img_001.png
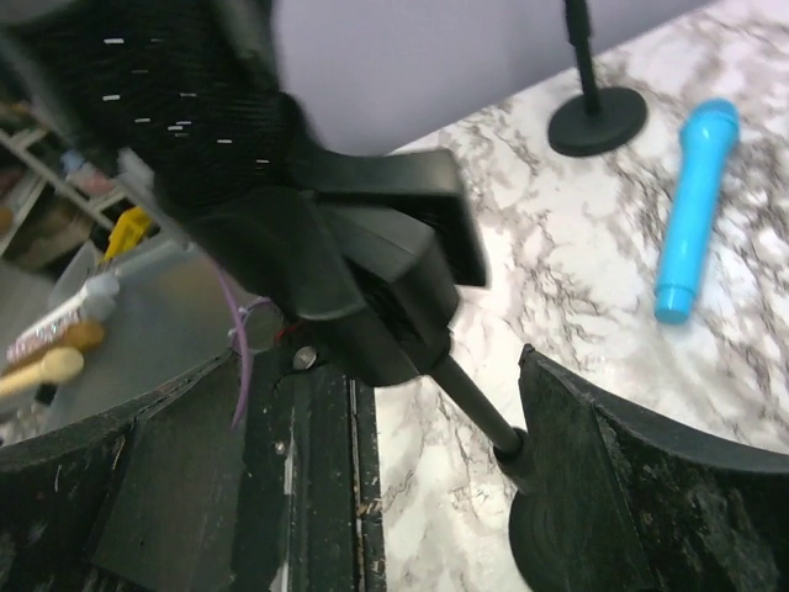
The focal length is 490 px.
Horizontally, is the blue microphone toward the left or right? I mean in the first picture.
right
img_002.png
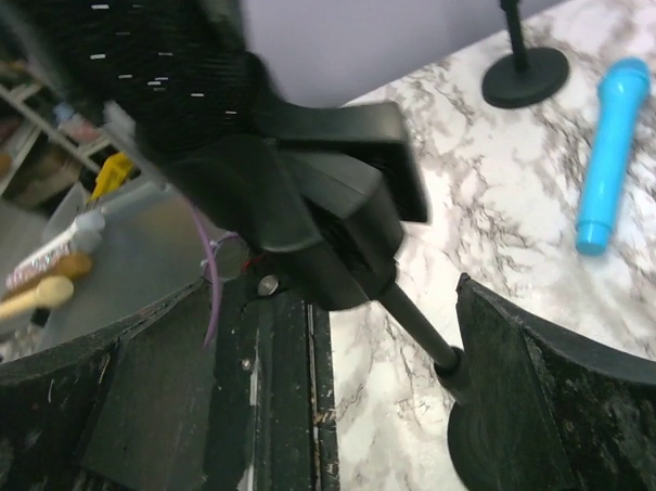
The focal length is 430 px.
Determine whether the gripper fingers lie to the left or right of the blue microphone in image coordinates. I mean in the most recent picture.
left
